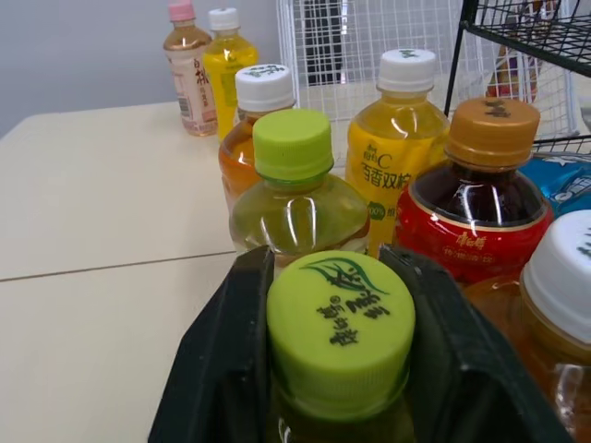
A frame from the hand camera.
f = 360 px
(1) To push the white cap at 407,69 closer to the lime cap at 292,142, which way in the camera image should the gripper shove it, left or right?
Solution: left
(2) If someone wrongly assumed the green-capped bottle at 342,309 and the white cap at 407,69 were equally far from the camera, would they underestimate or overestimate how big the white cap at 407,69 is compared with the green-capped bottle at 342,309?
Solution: underestimate
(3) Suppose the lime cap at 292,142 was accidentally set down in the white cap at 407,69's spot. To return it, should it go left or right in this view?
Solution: left
